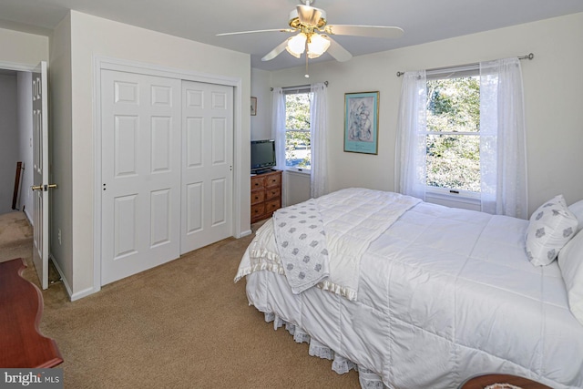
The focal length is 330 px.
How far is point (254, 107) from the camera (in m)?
5.211
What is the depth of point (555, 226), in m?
1.761
